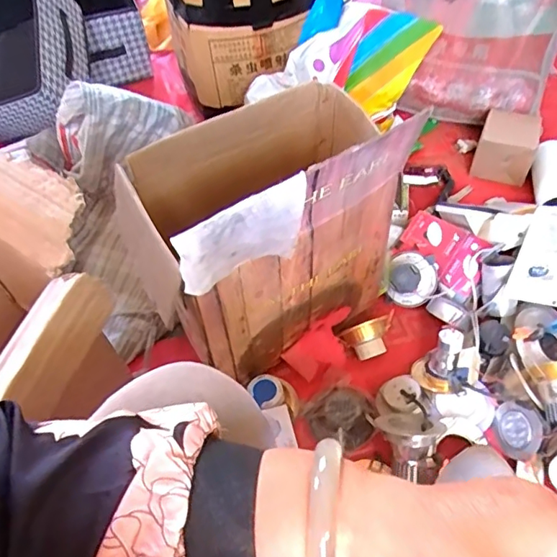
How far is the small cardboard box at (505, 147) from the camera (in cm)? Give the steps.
Endpoints: (518, 113), (497, 182)
Real size ≈ 15.5 cm
Size in pixels = √((518 − 497)² + (182 − 113)²) = 72 px
Focal length ≈ 530 px
Depth = focal length × real size / size in pixels = 530 × 15.5 / 72 = 114.1 cm
